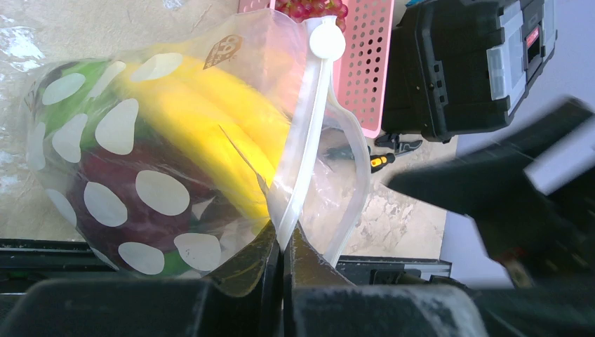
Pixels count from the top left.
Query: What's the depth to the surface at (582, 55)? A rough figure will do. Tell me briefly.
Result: In camera coordinates, the surface at (582, 55) has a depth of 73 centimetres.
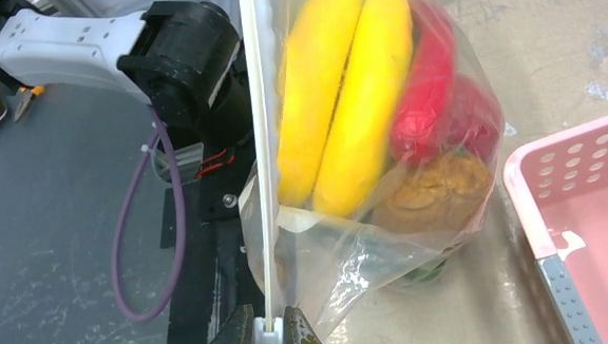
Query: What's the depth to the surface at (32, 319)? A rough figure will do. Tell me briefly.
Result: In camera coordinates, the surface at (32, 319) has a depth of 46 centimetres.
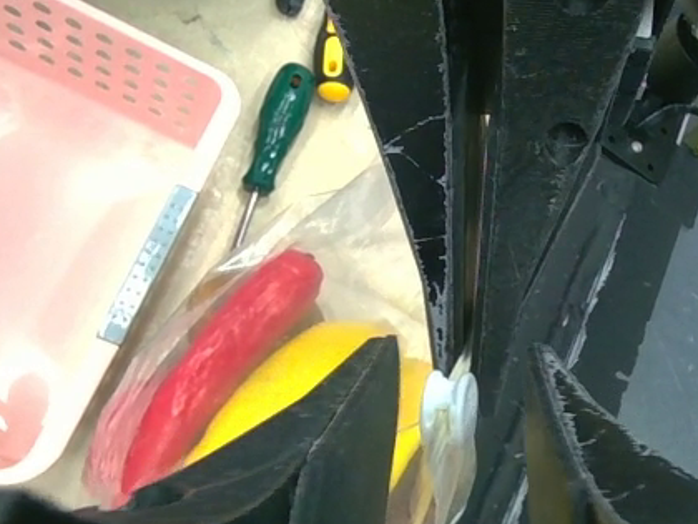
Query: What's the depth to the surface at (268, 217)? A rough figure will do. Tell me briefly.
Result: In camera coordinates, the surface at (268, 217) has a depth of 46 centimetres.
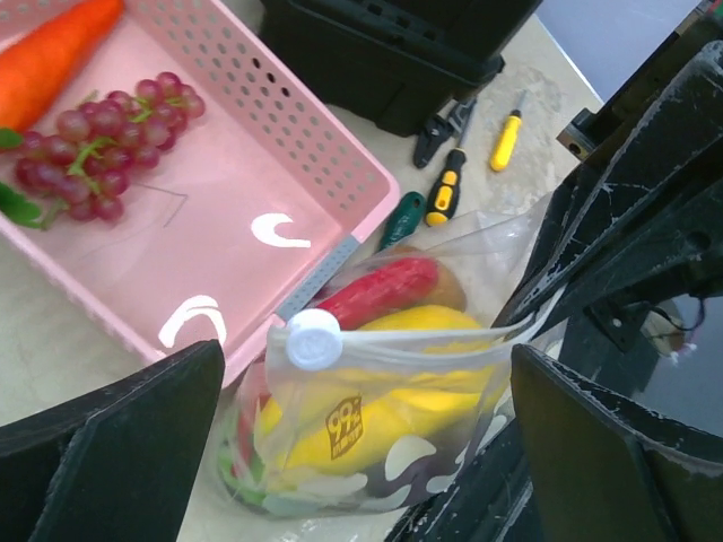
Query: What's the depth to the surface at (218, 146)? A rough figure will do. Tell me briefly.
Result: In camera coordinates, the surface at (218, 146) has a depth of 41 centimetres.
